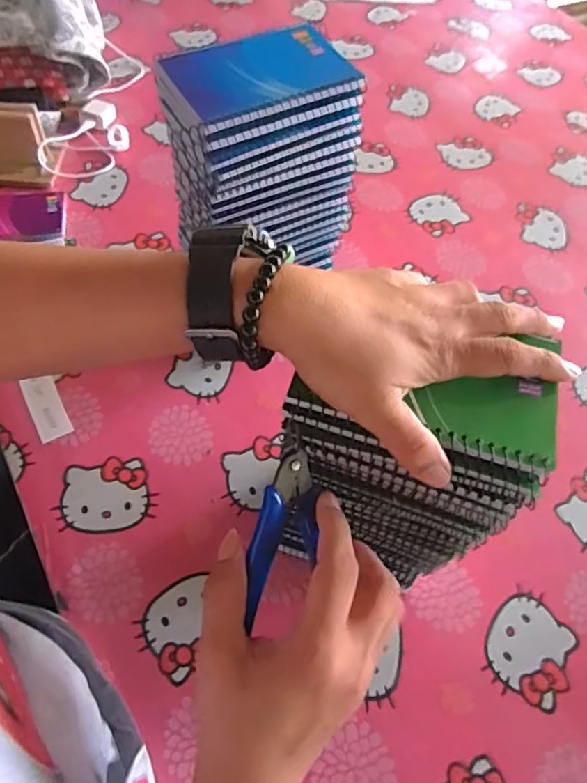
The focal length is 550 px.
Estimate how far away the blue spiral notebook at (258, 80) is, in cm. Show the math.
Edges: (170, 108), (350, 63)
Real size ~ 13.5 cm
Size in the image = sqrt((350 - 170)**2 + (108 - 63)**2) = 186 px
Distance from the camera = focal length * real size / size in the image = 550 * 13.5 / 186 = 39.9 cm
